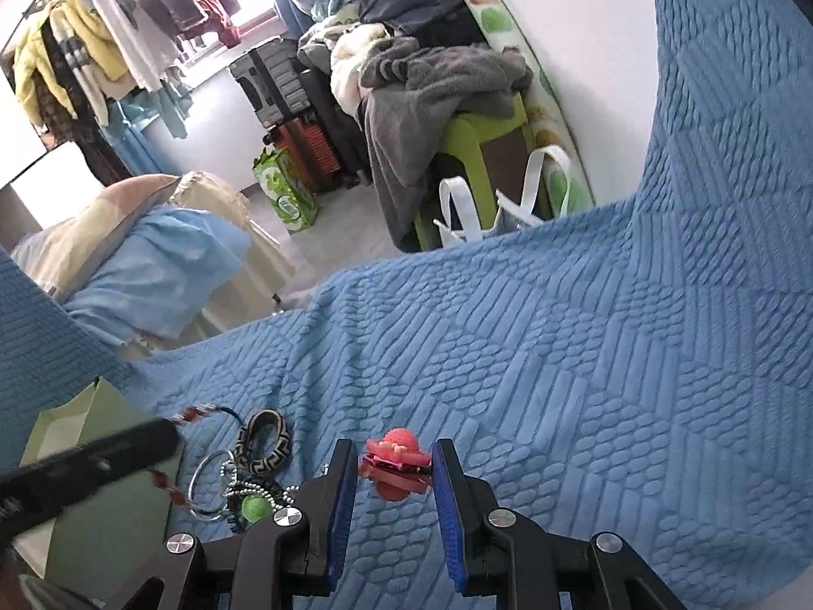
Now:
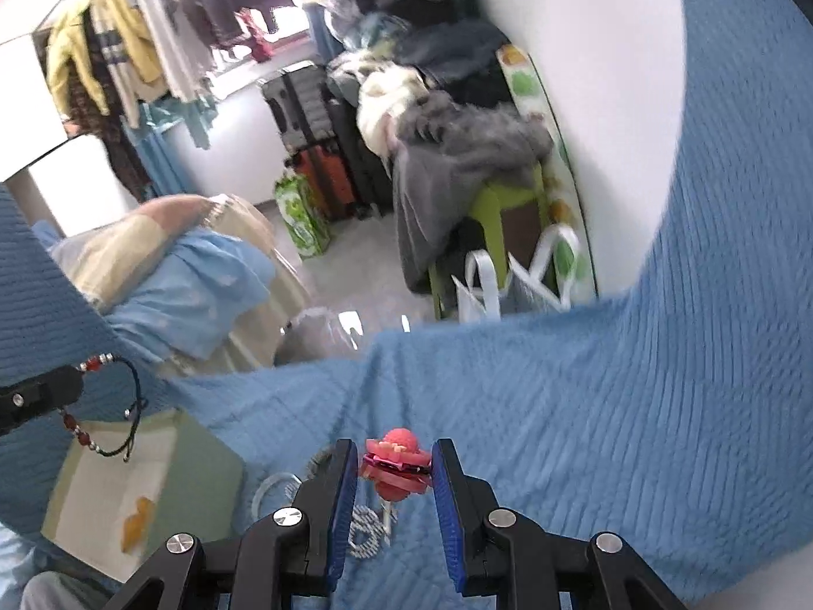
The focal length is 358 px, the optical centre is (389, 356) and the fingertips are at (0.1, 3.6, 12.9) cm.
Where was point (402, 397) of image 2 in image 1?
[354, 342]
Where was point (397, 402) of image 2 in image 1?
[347, 350]
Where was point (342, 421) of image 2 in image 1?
[281, 378]
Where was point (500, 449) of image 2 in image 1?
[480, 397]
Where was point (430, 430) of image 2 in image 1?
[387, 377]
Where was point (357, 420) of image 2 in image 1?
[295, 374]
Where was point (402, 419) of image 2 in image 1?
[351, 368]
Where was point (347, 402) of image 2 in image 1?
[287, 356]
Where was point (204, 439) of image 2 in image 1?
[138, 415]
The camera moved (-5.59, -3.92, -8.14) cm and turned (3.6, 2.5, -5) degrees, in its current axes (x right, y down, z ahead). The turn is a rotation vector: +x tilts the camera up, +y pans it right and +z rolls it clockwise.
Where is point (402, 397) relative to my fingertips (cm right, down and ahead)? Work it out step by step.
Same point in image 1: (354, 342)
Lens distortion: small
Corrected for the turn = (354, 342) rotated by (-3.6, -2.5, 5) degrees = (339, 361)
Disparity in x = 339 − 402 = -63 px
Pixels from centre = 339 − 389 = -50 px
Depth = (focal length × move right − pixels from centre × move ahead) / disparity = (358 × (-5.59) − (-50) × (-8.14)) / (-63) = (-2001.22 − 407) / (-63) = -2408.22 / (-63) = 38.2 cm
Right of the camera = (x − centre x) × depth / focal length = (402 − 389) × 38.2 / 358 = 1.4 cm
Down from the camera = (y − centre y) × depth / focal length = (397 − 356) × 38.2 / 358 = 4.4 cm
Offset = (right, down, depth) − fingertips = (1.4, 4.4, 38.2) − (0.1, 3.6, 12.9) = (1.3, 0.8, 25.3) cm
Would the fingertips close on that exact spot? no
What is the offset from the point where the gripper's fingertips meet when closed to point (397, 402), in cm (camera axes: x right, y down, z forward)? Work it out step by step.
Same point in image 1: (347, 350)
Lens distortion: small
Corrected for the turn = (347, 350) rotated by (-3.6, -2.5, 5) degrees = (331, 368)
Disparity in x = 331 − 397 = -66 px
Pixels from centre = 331 − 389 = -58 px
Depth = (focal length × move right − pixels from centre × move ahead) / disparity = (358 × (-5.59) − (-58) × (-8.14)) / (-66) = (-2001.22 − 472.12) / (-66) = -2473.34 / (-66) = 37.5 cm
Right of the camera = (x − centre x) × depth / focal length = (397 − 389) × 37.5 / 358 = 0.8 cm
Down from the camera = (y − centre y) × depth / focal length = (402 − 356) × 37.5 / 358 = 4.8 cm
Offset = (right, down, depth) − fingertips = (0.8, 4.8, 37.5) − (0.1, 3.6, 12.9) = (0.7, 1.2, 24.6) cm
Would the fingertips close on that exact spot? no
